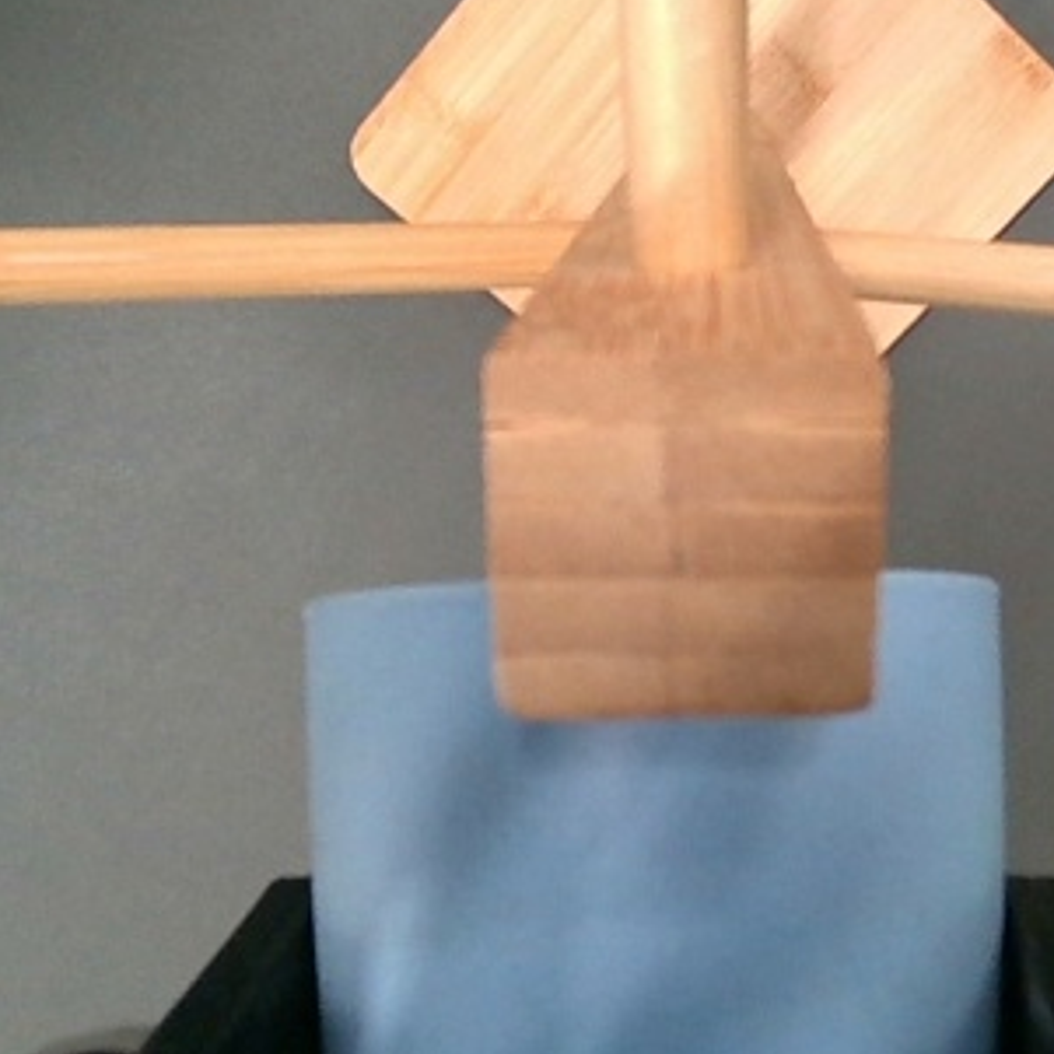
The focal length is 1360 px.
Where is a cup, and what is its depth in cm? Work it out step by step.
Pixel: (656, 971)
Endpoints: (321, 949), (1001, 934)
Span in pixels = √((1001 − 321)² + (949 − 934)²) = 680 px
Actual span ≈ 6.4 cm
Depth = focal length × actual span / span in pixels = 1360 × 6.4 / 680 = 12.8 cm
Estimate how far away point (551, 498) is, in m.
0.084
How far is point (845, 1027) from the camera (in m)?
0.119
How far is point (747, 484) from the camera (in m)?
0.085
